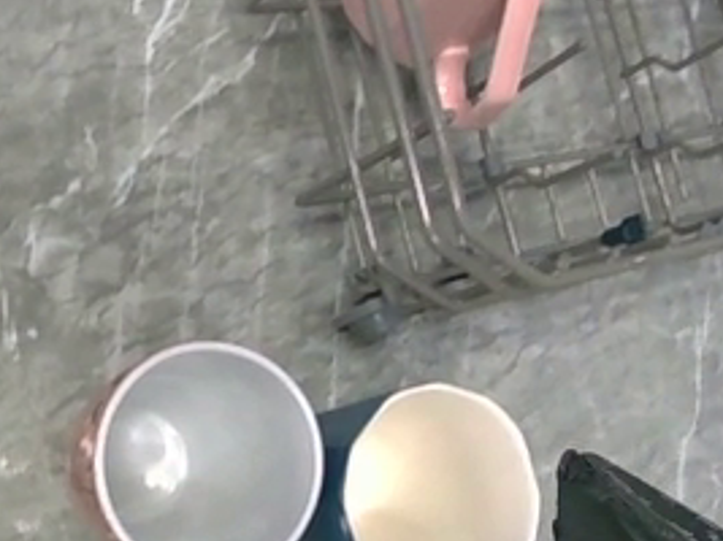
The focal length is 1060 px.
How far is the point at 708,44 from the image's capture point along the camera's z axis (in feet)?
2.16

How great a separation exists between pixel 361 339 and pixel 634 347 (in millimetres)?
170

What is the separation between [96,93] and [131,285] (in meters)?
0.09

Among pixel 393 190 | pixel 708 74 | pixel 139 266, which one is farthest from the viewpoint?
pixel 708 74

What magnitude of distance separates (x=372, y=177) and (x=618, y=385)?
0.18m

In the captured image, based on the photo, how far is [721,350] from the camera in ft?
2.03

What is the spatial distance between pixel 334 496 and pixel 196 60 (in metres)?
0.23

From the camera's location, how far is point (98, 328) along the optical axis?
1.454 ft

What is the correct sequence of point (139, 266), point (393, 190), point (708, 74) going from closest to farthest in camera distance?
1. point (139, 266)
2. point (393, 190)
3. point (708, 74)

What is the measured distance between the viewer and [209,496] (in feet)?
1.37

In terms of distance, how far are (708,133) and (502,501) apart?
327mm

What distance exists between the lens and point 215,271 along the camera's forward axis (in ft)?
1.56

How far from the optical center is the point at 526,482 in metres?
0.40

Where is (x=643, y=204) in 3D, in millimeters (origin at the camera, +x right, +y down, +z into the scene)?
(154, -36, 599)

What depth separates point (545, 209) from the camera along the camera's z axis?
573mm

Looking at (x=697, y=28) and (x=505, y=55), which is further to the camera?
(x=697, y=28)

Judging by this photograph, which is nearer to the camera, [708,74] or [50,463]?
[50,463]

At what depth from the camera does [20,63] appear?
44.9 cm

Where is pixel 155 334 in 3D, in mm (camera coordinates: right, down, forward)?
(-90, 28, 455)

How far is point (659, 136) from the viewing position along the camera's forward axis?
0.62m

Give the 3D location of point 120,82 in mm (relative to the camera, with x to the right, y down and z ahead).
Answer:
(-107, -83, 469)

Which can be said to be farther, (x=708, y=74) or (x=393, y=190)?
(x=708, y=74)

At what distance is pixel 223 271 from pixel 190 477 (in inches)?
3.74
